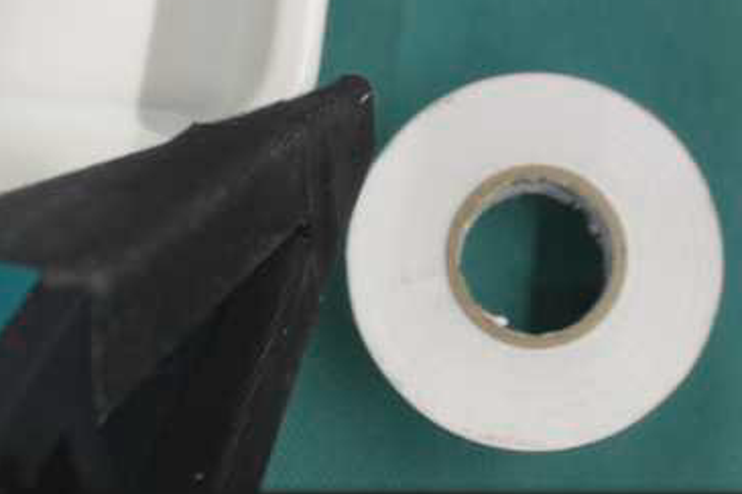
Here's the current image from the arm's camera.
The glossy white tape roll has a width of 7.5cm.
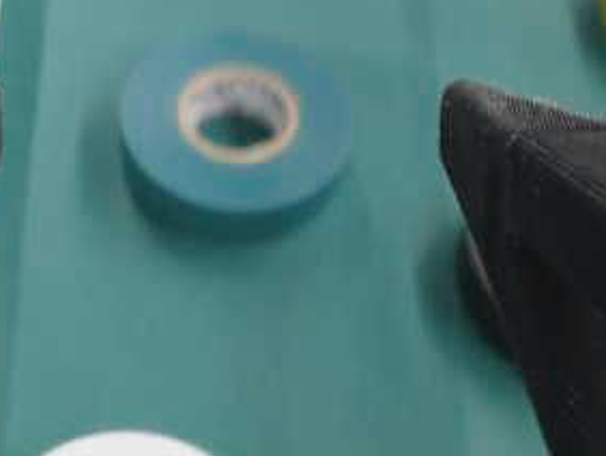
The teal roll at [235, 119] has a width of 6.9cm.
